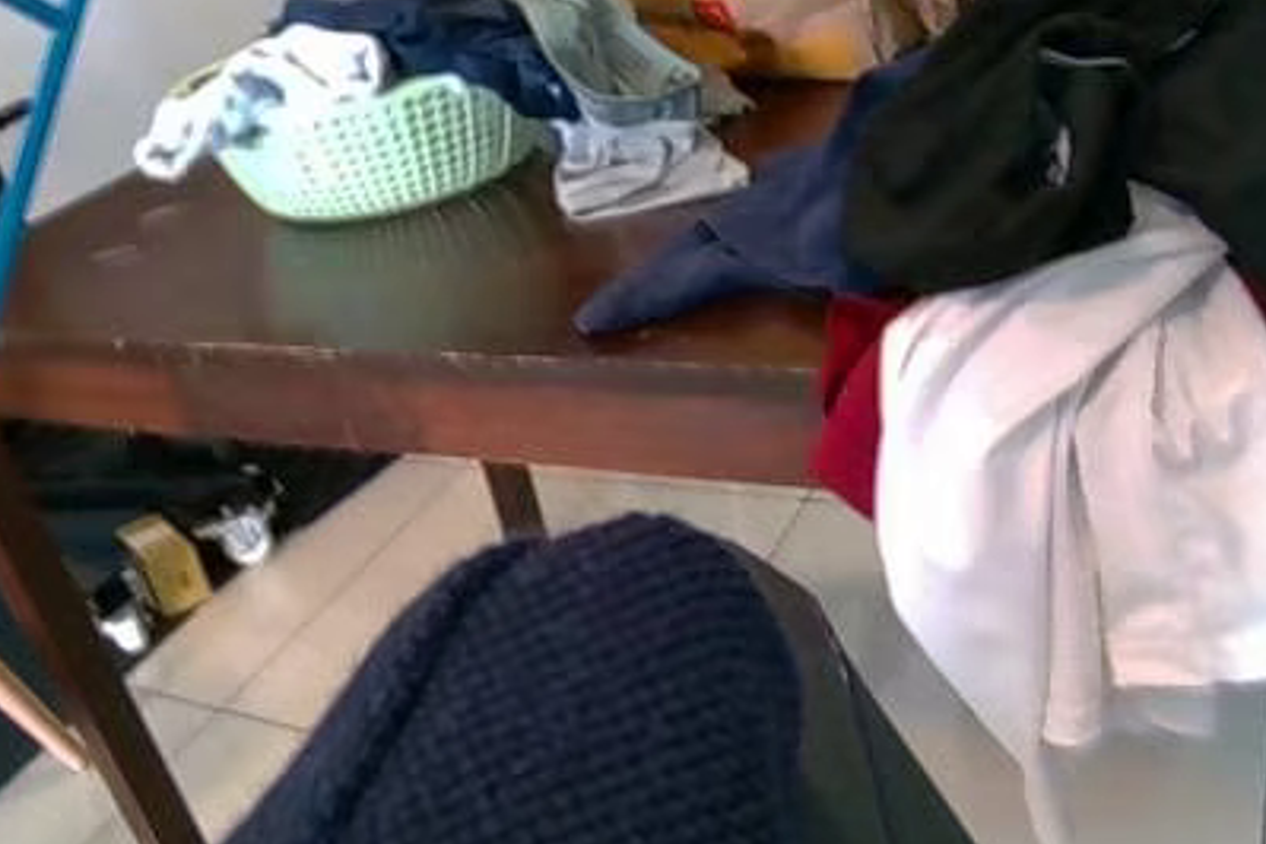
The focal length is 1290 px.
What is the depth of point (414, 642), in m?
0.070
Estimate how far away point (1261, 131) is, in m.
0.412
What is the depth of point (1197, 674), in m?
0.437
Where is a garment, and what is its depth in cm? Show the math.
Location: (1099, 480)
Edges: (984, 290), (1204, 694)
Size in pixels = √((1204 − 984)² + (694 − 290)²) = 460 px
Physical size ≈ 15.7 cm
Distance = focal length × physical size ÷ size in pixels = 1290 × 15.7 ÷ 460 = 44.0 cm
